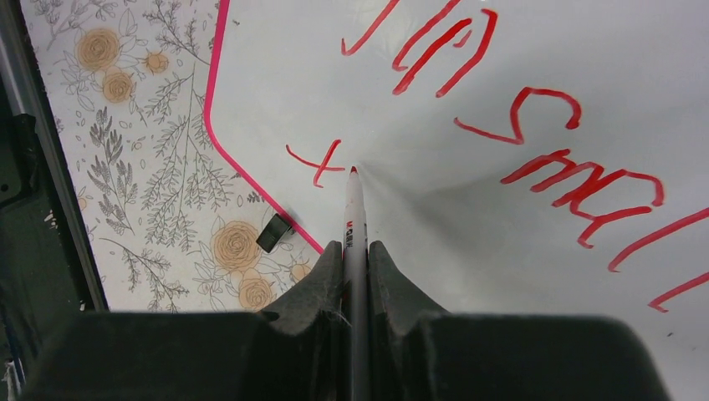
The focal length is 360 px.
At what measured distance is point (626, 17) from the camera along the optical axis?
11.0cm

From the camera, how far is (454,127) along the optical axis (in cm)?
15.6

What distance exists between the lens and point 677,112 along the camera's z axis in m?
0.11

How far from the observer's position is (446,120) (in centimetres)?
15.7

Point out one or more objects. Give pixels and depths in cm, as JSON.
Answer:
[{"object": "marker", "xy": [354, 205], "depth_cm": 15.8}]

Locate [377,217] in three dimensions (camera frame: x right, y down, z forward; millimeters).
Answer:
(11, 7, 206)

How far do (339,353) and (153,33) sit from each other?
337 mm

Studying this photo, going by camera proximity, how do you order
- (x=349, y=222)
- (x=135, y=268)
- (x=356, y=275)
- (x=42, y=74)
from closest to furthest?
(x=356, y=275) → (x=349, y=222) → (x=135, y=268) → (x=42, y=74)

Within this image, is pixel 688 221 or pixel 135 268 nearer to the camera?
pixel 688 221

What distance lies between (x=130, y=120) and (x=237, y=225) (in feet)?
0.43

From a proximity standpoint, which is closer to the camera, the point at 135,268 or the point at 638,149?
the point at 638,149

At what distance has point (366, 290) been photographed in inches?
4.50

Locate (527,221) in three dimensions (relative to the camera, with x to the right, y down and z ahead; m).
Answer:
(0.074, 0.007, 0.157)

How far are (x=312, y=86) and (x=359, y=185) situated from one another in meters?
0.06

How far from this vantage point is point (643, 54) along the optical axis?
0.11m

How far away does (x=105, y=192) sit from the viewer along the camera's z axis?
29.6 centimetres

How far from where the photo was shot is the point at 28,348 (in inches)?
11.14

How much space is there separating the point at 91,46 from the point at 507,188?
1.187 ft
